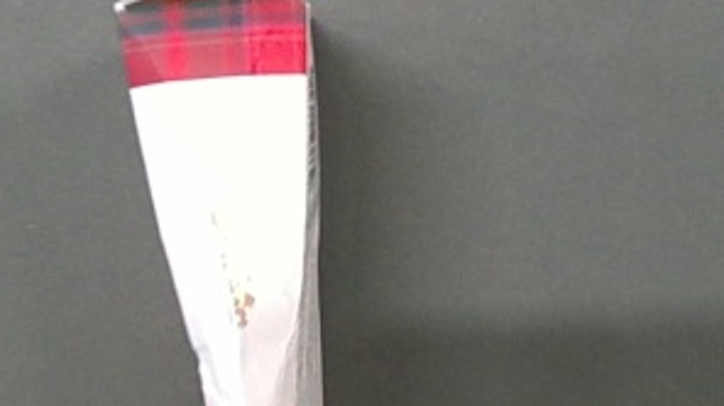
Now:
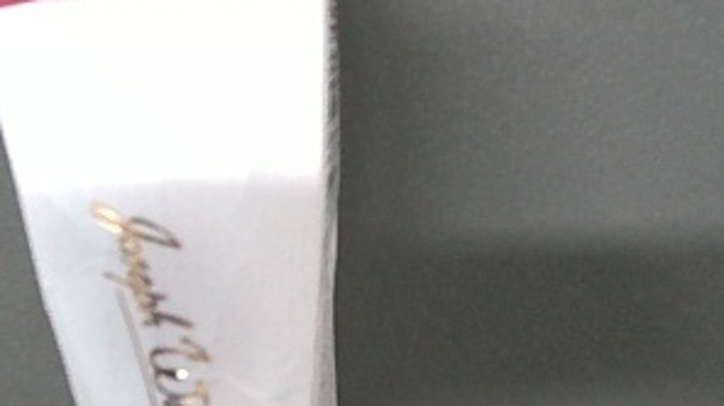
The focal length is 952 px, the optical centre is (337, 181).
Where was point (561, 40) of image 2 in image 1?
[467, 93]
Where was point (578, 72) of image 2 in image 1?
[479, 114]
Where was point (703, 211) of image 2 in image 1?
[566, 207]
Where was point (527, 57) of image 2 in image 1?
[445, 105]
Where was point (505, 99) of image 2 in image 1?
[431, 133]
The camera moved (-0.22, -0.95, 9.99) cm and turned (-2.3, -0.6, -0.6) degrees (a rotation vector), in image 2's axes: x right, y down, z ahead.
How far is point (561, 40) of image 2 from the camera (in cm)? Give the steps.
Match in image 1: (467, 93)
Lens distortion: small
Corrected for the turn = (467, 93) rotated by (2.3, 0.6, 0.6) degrees = (479, 56)
Disparity in x = 479 - 561 = -82 px
Pixels from centre = 479 - 337 = 142 px
Depth = (focal length * move right - pixels from centre * move ahead) / disparity = (952 * (-0.22) - 142 * 9.99) / (-82) = (-209.44 - 1418.58) / (-82) = -1628.02 / (-82) = 19.9 cm
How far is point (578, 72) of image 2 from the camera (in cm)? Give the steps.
Match in image 1: (479, 114)
Lens distortion: small
Corrected for the turn = (479, 114) rotated by (2.3, 0.6, 0.6) degrees = (491, 77)
Disparity in x = 491 - 578 = -87 px
Pixels from centre = 491 - 337 = 154 px
Depth = (focal length * move right - pixels from centre * move ahead) / disparity = (952 * (-0.22) - 154 * 9.99) / (-87) = (-209.44 - 1538.46) / (-87) = -1747.9 / (-87) = 20.1 cm
